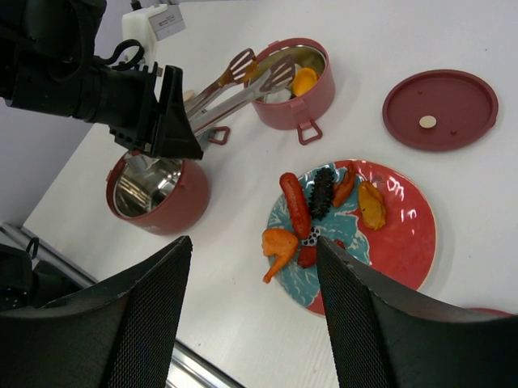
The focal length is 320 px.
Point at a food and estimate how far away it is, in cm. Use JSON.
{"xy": [292, 189], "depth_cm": 43.5}
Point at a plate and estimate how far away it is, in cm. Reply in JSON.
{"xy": [400, 250], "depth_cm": 38.1}
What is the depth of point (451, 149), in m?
0.42
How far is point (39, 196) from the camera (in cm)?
77.4
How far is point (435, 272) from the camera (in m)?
0.37
